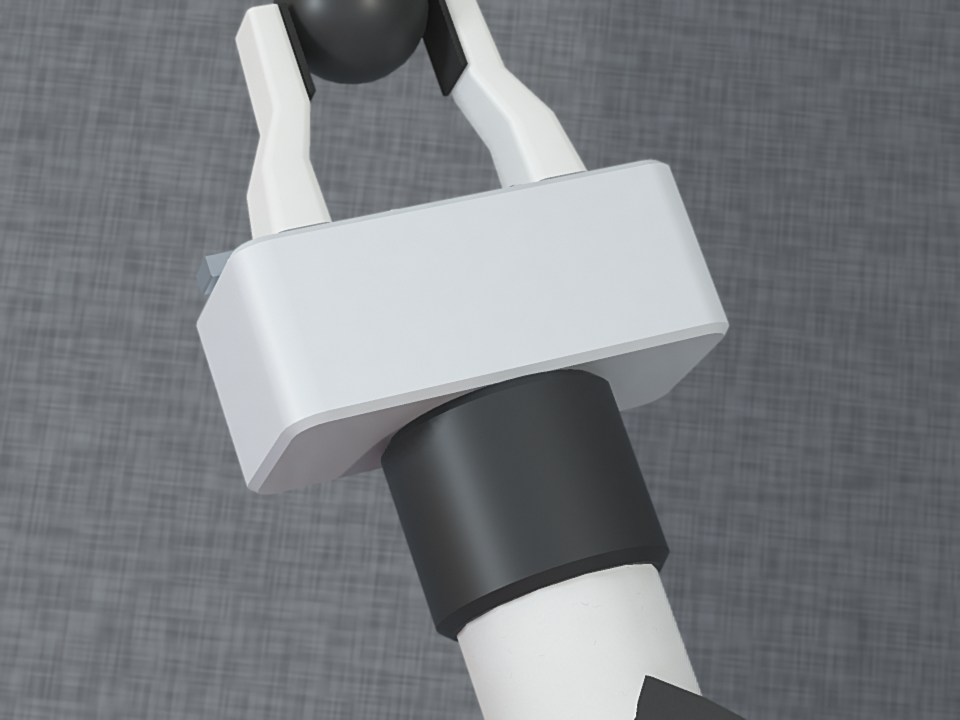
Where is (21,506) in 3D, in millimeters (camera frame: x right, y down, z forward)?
(-284, 91, 1565)

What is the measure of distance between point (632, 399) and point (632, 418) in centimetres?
91.4

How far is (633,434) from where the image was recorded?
1585 millimetres

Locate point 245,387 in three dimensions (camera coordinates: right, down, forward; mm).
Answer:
(-58, 7, 622)

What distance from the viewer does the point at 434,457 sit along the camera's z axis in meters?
0.615

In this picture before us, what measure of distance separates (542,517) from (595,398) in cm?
3.7

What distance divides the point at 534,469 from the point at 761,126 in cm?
107.9

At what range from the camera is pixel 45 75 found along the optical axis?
1666 mm

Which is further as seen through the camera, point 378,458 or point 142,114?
point 142,114

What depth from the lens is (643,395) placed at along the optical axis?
0.676m

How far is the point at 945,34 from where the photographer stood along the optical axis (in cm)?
168.2

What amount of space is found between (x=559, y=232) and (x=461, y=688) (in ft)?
3.033

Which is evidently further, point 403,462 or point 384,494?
point 384,494

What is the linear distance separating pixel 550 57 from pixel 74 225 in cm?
33.1

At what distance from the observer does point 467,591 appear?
60.8 cm

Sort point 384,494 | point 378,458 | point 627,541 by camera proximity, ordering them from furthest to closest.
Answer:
point 384,494
point 378,458
point 627,541

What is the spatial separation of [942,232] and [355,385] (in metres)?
1.085

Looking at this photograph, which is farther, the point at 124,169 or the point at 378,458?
the point at 124,169

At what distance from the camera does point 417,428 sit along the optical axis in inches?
24.33

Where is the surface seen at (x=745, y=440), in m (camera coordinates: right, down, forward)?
(0.166, 0.050, 1.584)

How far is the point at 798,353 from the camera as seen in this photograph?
1604 mm

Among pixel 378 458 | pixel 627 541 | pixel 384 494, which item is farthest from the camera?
pixel 384 494

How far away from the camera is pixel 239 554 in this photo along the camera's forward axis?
5.105 feet
